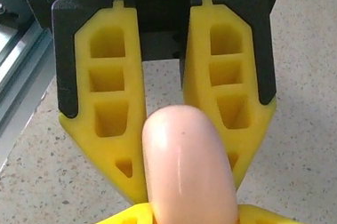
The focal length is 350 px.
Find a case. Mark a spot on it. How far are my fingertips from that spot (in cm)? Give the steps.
Where the fingertips would meet: pixel (196, 223), depth ≈ 9.3 cm
Case: pixel (188, 188), depth ≈ 7.8 cm
Forward = object depth − fingertip depth = 7.8 − 9.3 = -1.5 cm
Right of the fingertips ≈ -0.2 cm
Down from the fingertips ≈ -1.3 cm
Total distance = √(forward² + right² + down²) = √((-1.5)² + (-0.2)² + (-1.3)²) = 2.0 cm
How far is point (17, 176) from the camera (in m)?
0.301
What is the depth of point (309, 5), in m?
0.579
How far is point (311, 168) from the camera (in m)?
0.391
